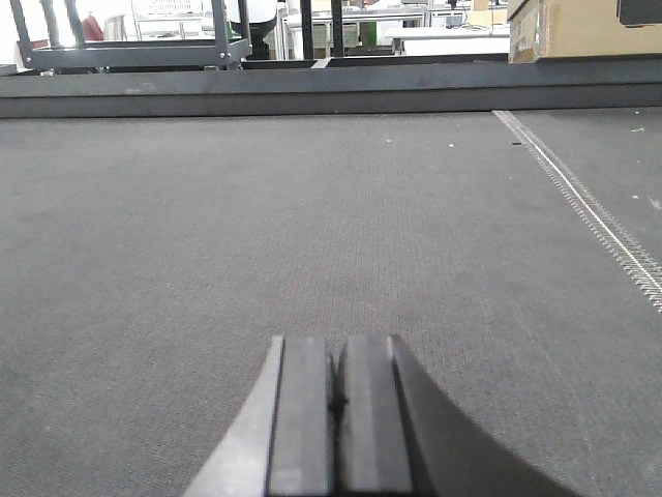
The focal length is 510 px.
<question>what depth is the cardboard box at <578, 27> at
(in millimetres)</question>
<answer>807</answer>
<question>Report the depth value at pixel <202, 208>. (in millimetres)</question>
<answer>548</answer>
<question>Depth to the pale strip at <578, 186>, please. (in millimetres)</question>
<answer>549</answer>
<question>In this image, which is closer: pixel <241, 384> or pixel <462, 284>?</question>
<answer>pixel <241, 384></answer>
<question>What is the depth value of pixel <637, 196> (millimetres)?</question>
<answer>518</answer>
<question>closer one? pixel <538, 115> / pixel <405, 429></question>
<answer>pixel <405, 429></answer>
